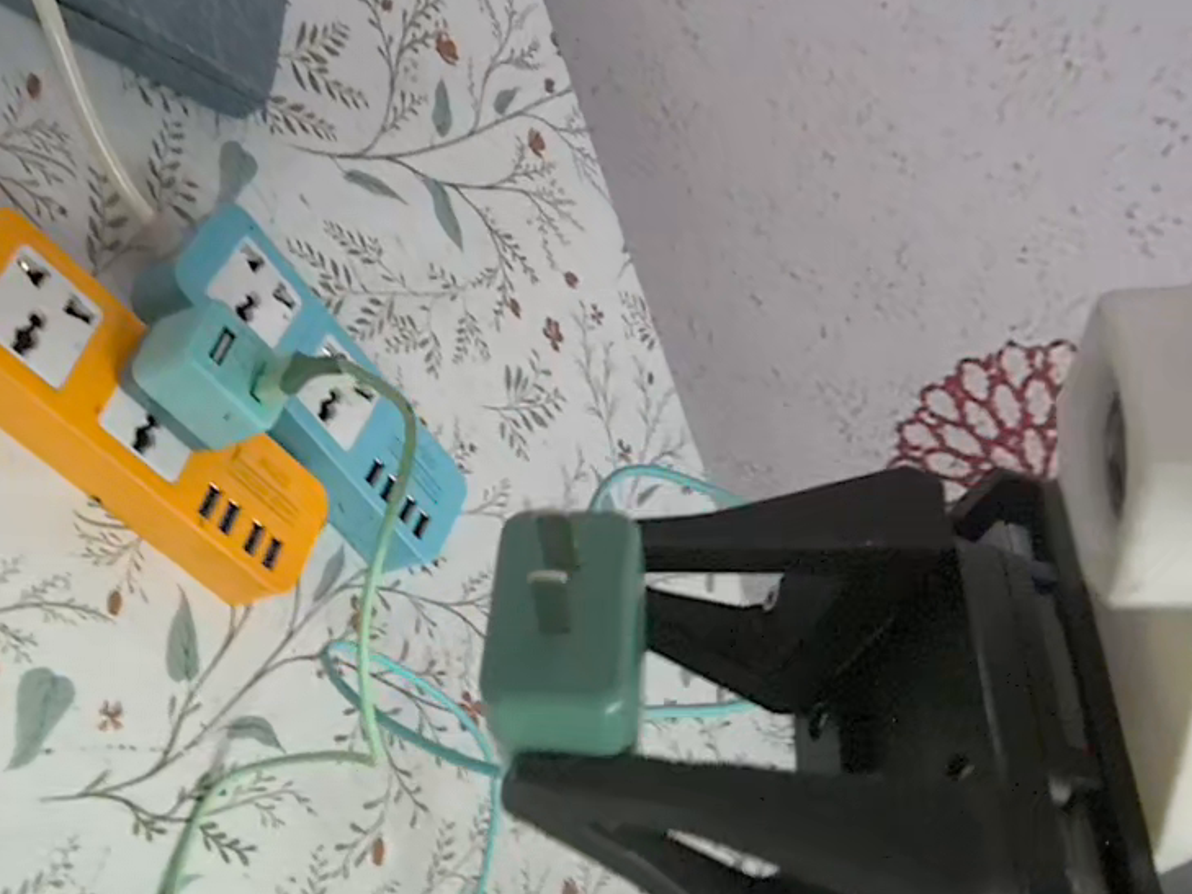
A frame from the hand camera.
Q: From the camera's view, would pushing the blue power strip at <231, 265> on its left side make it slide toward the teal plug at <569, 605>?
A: yes
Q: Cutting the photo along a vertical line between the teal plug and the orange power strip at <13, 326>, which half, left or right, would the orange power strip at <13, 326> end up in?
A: left
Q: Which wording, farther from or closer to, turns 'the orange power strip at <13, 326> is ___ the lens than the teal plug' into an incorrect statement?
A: closer to
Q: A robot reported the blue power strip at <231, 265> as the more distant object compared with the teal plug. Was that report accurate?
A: yes
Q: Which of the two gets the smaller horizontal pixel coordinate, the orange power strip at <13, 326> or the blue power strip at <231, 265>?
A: the orange power strip
